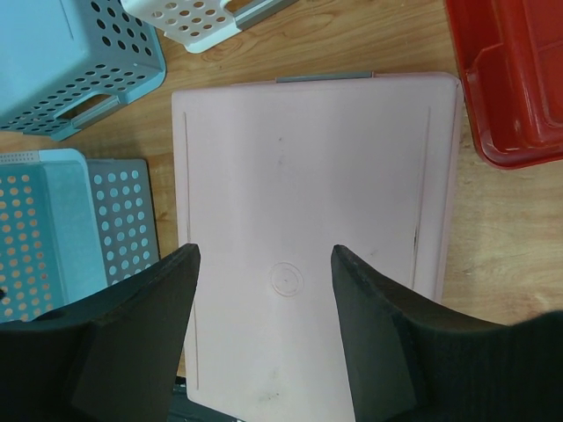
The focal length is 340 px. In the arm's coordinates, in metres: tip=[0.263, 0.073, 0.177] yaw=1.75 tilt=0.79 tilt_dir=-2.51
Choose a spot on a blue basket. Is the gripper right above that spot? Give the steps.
Blue basket: pixel (76, 50)
Where the gripper would land: (319, 219)
Gap right in the image ≈ -0.209 m
Gap up in the image ≈ 0.126 m
Image right, in the arm's axes = (cos(yaw), sin(yaw)) = (cos(1.75), sin(1.75)) = (-0.178, 0.984)
Image up, in the arm's axes = (-sin(yaw), cos(yaw)) = (-0.984, -0.178)
Move = gap right × image right + gap up × image up = -0.209 × (-0.178, 0.984) + 0.126 × (-0.984, -0.178) = (-0.087, -0.228) m
New position = tip + move = (0.263, 0.073) + (-0.087, -0.228) = (0.176, -0.155) m
Distance to move = √((-0.087)² + (-0.228)²) = 0.244 m
Lined up (within 0.02 m)? 0.244 ≥ 0.02, so no
